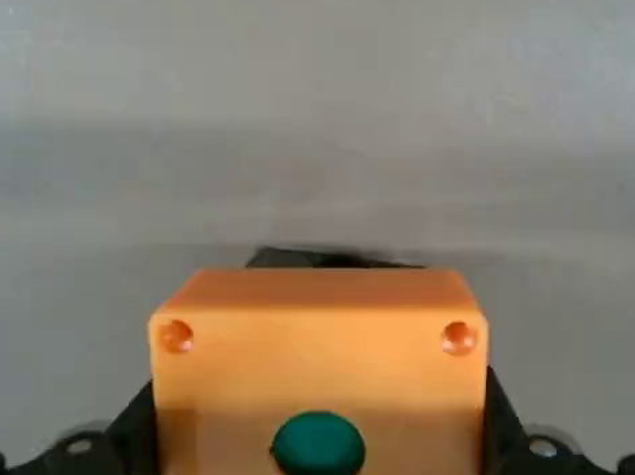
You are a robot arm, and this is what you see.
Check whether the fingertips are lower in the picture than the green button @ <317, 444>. Nope
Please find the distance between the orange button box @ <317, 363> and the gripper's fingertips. 43 mm
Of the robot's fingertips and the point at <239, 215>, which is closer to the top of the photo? The point at <239, 215>
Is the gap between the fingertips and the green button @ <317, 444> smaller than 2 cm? Nope
